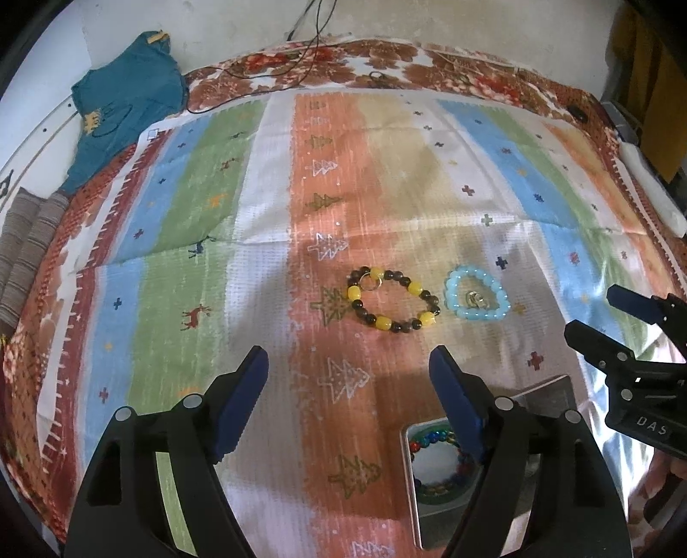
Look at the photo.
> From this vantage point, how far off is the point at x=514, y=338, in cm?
22.1 centimeters
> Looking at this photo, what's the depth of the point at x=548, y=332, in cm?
21.6 centimeters
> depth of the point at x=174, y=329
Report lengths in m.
0.220 meters
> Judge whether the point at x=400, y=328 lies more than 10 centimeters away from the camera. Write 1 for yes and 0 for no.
1
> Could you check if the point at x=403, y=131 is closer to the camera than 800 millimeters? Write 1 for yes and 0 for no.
1
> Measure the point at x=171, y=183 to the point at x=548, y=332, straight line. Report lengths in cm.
54.6 centimeters
